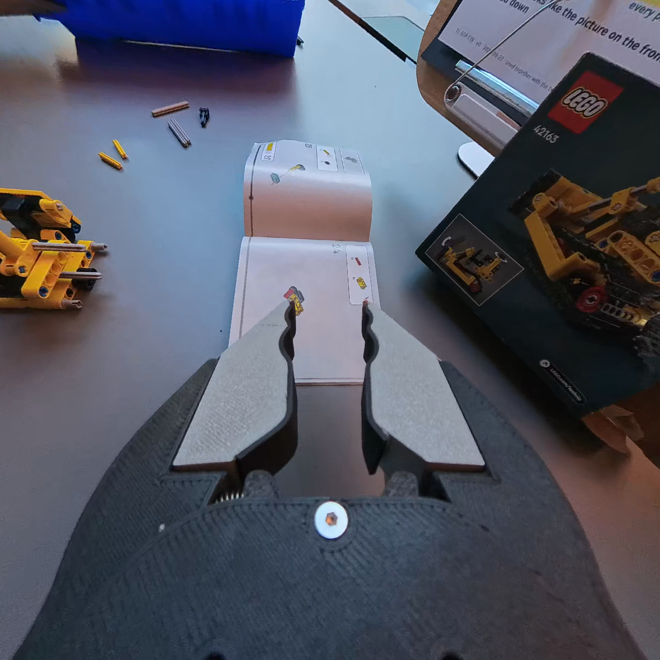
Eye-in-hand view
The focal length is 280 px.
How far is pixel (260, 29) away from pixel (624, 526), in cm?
About 55.2 cm
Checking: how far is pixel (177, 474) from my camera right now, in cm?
About 6.1 cm
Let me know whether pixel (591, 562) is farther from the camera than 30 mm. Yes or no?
Yes
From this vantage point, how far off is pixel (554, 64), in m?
About 0.188 m
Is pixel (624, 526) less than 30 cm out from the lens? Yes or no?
Yes
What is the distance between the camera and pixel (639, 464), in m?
About 0.171 m
